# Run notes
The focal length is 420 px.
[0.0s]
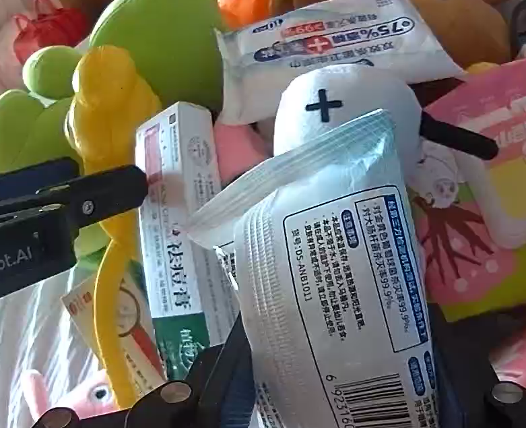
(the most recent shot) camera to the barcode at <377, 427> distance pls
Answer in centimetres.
The barcode at <377, 427> sits about 8.4 cm away.

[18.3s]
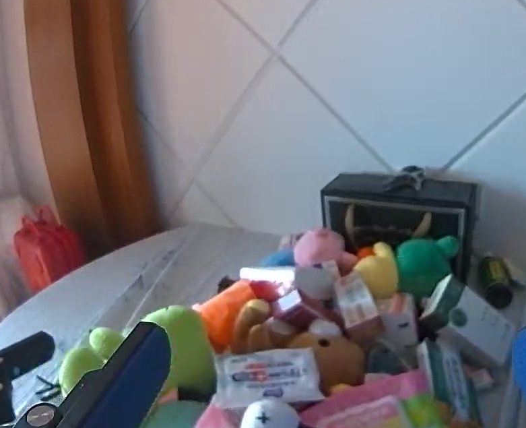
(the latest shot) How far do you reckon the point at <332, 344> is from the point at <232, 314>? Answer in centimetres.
approx 15.5 cm

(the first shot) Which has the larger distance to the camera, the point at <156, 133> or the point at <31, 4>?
It's the point at <31, 4>.

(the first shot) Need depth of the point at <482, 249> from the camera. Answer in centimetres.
Approximately 15.9 cm.

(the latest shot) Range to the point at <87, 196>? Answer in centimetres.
The point at <87, 196> sits about 114.6 cm away.

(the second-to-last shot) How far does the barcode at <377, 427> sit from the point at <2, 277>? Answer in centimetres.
It's about 10.3 cm.

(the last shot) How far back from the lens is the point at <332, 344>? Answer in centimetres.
The point at <332, 344> sits about 46.8 cm away.

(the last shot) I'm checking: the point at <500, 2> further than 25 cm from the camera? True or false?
True.

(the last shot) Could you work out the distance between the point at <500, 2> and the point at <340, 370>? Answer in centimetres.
About 64.6 cm apart.

